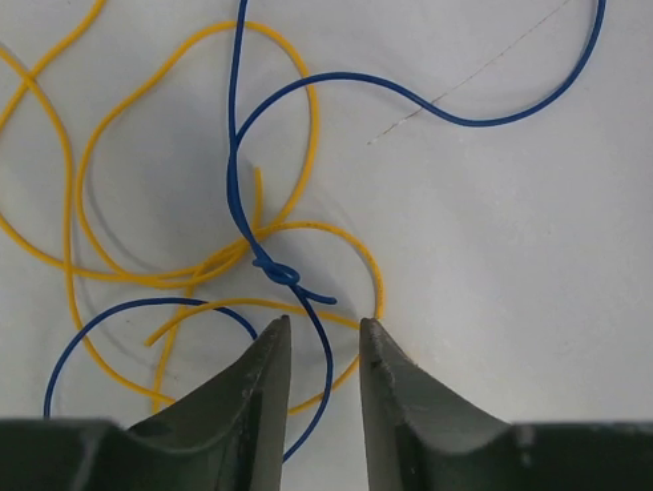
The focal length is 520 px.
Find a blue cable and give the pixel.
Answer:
(275,270)

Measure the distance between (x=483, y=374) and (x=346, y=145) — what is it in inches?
3.31

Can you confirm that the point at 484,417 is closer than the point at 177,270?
Yes

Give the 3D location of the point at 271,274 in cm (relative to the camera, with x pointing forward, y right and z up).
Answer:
(15.8, -1.6, -0.9)

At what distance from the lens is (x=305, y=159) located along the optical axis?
15.5cm

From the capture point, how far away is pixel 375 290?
16.1 cm

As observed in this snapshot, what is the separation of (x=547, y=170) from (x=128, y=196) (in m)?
0.126

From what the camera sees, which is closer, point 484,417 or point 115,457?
point 115,457

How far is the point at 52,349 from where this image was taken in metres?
0.163

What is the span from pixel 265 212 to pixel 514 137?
0.077 metres

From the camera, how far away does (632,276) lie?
16.0cm

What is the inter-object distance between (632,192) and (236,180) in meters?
0.119

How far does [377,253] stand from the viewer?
15.9cm

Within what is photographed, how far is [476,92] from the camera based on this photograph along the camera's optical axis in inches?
6.01

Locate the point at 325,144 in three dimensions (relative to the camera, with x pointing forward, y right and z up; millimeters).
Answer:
(155, 0, 30)

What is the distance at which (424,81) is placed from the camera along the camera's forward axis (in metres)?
0.152

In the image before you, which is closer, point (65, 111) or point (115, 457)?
point (115, 457)

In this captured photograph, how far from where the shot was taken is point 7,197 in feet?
0.514

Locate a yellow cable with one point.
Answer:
(69,233)
